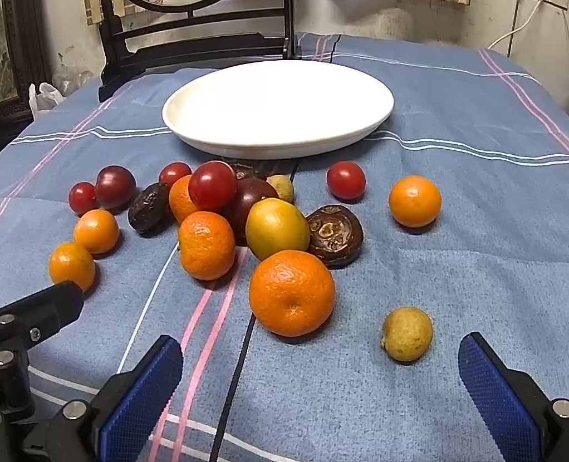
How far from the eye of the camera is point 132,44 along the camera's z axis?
121.2 centimetres

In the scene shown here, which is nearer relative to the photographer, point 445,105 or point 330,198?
point 330,198

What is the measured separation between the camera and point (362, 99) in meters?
0.387

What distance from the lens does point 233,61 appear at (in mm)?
579

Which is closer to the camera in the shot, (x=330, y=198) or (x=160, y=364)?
(x=160, y=364)

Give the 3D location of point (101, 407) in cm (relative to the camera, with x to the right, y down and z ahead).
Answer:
(-4.7, 4.3, 6.8)

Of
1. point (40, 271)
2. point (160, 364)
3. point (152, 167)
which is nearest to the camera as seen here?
point (160, 364)

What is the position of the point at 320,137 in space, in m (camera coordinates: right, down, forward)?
(0.029, -0.078, 0.276)

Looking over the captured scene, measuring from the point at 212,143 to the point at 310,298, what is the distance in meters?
0.176

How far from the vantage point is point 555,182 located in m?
0.257

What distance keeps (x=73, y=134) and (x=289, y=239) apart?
1.388 feet

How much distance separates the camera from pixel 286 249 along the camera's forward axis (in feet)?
0.633

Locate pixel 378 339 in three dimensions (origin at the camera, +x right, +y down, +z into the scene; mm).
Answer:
(51, 60, 177)

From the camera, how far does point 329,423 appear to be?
14.6 cm

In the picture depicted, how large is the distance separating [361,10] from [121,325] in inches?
47.54

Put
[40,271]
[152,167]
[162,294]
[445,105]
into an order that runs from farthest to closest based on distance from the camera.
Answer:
[445,105] > [152,167] > [40,271] > [162,294]

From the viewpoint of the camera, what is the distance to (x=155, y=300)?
210 millimetres

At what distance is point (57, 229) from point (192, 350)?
20.2 cm

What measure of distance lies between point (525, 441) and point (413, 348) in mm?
103

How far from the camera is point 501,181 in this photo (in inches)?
10.70

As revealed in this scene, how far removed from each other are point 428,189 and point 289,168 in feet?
0.420

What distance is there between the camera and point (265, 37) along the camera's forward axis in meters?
0.507

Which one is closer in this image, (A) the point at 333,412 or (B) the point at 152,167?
(A) the point at 333,412
